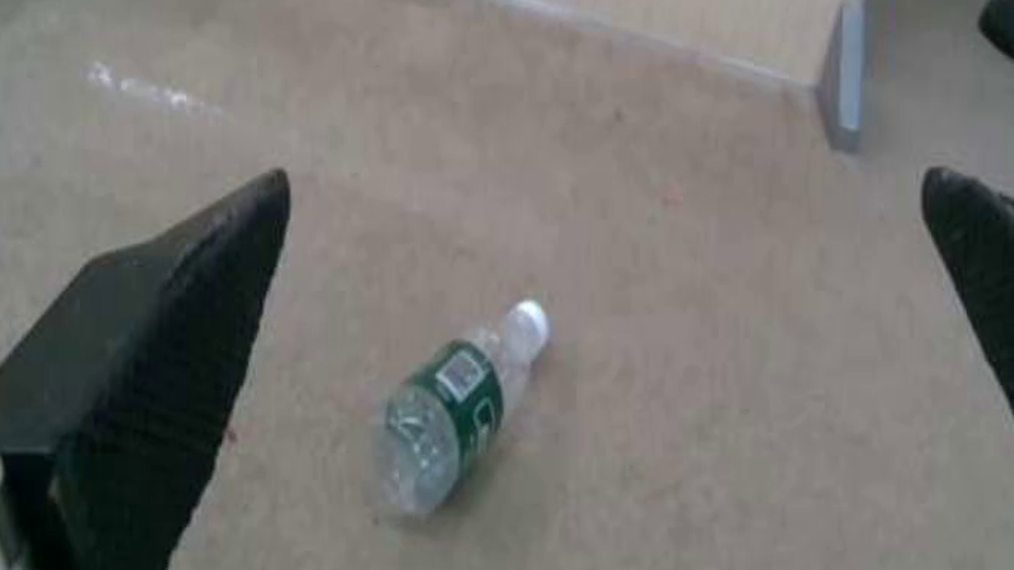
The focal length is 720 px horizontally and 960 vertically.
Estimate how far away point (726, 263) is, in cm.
70.2
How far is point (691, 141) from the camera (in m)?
0.867
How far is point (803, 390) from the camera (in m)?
0.588
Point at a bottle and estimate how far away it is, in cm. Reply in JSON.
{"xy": [445, 411], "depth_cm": 42.9}
